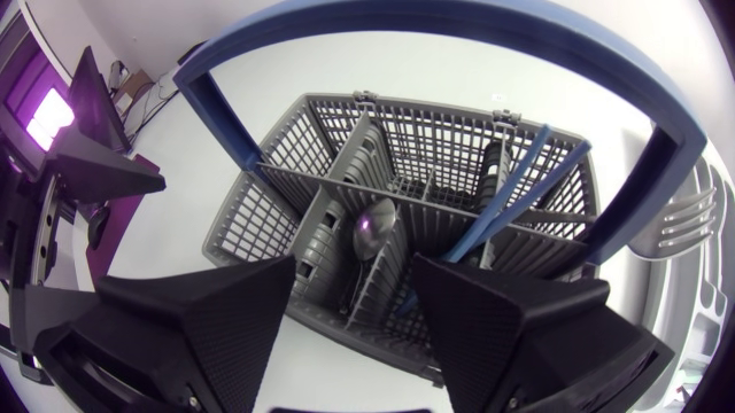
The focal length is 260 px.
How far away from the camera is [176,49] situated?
96.9 centimetres

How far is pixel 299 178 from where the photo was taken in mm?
162

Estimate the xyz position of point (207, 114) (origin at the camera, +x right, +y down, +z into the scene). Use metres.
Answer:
(-0.082, -0.044, 0.122)

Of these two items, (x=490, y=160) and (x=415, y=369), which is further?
(x=490, y=160)

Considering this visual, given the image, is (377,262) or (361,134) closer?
(377,262)

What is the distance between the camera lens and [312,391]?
7.25 inches

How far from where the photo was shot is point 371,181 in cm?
20.3

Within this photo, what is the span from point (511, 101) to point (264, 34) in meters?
0.34

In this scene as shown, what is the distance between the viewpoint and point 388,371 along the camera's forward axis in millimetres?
182

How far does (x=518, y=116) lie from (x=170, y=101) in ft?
3.07

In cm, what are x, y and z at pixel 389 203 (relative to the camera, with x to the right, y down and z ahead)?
(1.7, 0.5, 13.1)

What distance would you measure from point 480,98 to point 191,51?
1.06m

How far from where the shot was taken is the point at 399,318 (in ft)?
0.62

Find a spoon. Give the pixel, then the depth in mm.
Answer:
(373, 224), 132 mm

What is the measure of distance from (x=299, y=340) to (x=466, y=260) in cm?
17.6

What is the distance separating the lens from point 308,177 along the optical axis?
156 millimetres

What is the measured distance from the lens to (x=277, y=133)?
0.630 feet

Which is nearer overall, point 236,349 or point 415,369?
point 236,349
